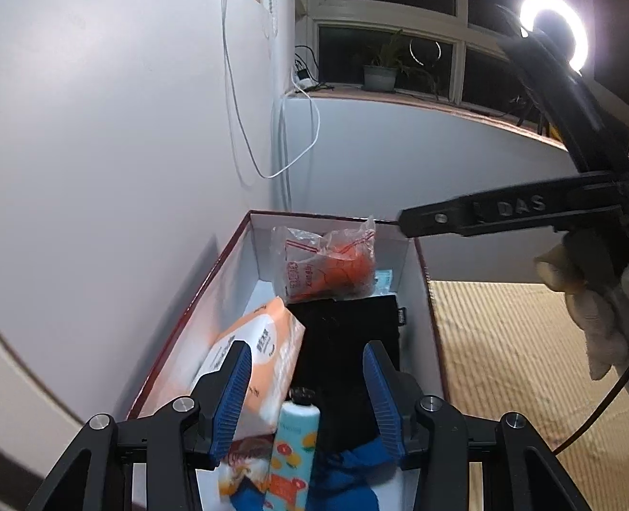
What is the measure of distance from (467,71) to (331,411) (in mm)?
1468

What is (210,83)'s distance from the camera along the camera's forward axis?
0.819 feet

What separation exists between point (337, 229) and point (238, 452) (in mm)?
232

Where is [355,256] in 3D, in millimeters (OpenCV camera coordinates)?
(39, 1, 284)

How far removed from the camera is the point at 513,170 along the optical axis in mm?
589

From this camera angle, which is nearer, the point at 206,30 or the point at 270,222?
the point at 206,30

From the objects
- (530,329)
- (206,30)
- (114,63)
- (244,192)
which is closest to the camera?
(114,63)

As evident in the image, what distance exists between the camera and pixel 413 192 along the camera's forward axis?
655mm

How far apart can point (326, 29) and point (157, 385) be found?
4.510 feet

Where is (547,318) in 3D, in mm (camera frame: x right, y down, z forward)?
(328, 82, 314)

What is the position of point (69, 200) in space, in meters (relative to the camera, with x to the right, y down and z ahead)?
(-0.117, -0.029, 0.104)

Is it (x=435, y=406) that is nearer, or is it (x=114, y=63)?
(x=435, y=406)

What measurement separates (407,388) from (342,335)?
18.4cm

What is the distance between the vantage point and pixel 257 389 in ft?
0.51

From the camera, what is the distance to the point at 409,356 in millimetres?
241

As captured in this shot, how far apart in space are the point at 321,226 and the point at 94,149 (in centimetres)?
23.6

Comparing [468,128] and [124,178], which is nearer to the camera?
[124,178]

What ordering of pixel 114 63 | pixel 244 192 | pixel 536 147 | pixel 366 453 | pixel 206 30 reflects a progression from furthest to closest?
1. pixel 536 147
2. pixel 244 192
3. pixel 206 30
4. pixel 366 453
5. pixel 114 63

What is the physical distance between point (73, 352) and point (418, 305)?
24.8 centimetres

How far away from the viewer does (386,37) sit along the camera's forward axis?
1004 mm

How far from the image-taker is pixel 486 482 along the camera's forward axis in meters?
0.05

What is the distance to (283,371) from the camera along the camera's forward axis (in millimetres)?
180

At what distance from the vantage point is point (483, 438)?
0.06 metres
